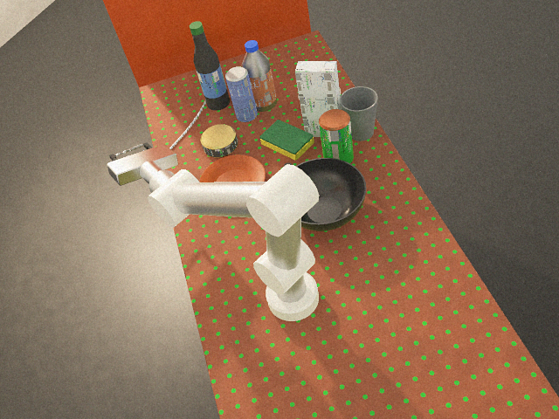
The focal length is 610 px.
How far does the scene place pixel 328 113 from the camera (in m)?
1.30

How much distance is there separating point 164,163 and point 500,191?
1372 millimetres

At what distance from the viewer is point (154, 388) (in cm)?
188.0

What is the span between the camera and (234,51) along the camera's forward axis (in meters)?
1.82

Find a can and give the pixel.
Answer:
(241, 94)

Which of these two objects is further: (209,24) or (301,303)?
(209,24)

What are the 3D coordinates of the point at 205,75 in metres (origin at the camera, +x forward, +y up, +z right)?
(1.471, 0.322, -0.178)

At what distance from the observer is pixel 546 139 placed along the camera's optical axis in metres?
2.29

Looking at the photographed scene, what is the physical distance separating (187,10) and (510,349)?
1199 millimetres

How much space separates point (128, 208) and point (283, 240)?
1.57m

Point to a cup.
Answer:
(360, 118)

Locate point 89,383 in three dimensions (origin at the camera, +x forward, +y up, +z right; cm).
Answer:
(192.5, -55.1, -60.1)

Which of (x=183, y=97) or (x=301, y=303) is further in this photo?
(x=183, y=97)

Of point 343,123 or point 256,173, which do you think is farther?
point 256,173

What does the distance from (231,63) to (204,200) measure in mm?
775

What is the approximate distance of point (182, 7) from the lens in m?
1.67

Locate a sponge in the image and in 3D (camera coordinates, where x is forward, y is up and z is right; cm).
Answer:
(286, 140), at (140.7, 15.9, 1.7)

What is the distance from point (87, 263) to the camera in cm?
224.6

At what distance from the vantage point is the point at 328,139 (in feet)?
4.24

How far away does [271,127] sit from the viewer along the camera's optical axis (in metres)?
1.44
